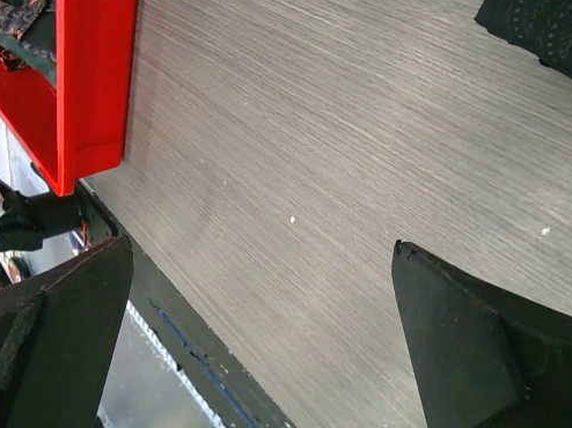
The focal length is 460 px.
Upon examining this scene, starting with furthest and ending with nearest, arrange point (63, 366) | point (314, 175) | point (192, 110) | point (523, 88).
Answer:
point (192, 110), point (314, 175), point (523, 88), point (63, 366)

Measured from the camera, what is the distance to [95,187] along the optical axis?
1.940 ft

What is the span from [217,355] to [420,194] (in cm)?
31.5

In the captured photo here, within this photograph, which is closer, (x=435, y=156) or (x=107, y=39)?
(x=435, y=156)

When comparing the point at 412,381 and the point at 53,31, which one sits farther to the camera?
the point at 53,31

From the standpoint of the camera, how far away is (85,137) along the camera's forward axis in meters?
0.450

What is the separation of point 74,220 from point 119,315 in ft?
1.723

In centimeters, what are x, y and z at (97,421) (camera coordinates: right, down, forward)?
(-35.5, 39.1, 84.8)

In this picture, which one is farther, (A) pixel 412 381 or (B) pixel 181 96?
(B) pixel 181 96

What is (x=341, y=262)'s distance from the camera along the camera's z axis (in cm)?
32.6

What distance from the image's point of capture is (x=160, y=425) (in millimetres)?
659

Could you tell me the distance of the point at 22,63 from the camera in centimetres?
62.3

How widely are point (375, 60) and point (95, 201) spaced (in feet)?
1.518

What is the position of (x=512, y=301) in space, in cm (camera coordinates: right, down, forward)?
(4.6, 1.8, 9.5)

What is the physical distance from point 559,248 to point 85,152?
424 mm

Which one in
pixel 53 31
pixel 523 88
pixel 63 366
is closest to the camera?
pixel 63 366

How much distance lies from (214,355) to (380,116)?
333 millimetres

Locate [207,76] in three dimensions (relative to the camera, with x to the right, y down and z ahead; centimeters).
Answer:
(-6.5, -11.4, 36.9)

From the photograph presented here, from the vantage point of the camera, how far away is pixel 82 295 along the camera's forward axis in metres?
0.110

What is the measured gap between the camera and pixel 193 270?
0.473 m

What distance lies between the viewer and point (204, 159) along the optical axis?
15.91 inches

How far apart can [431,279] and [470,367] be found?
0.026 meters

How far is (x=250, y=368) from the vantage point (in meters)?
0.449
